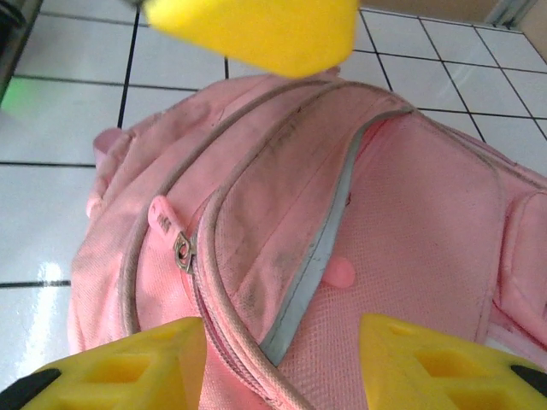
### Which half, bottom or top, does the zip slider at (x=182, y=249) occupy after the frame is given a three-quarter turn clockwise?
bottom

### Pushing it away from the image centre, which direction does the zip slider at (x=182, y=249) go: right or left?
left

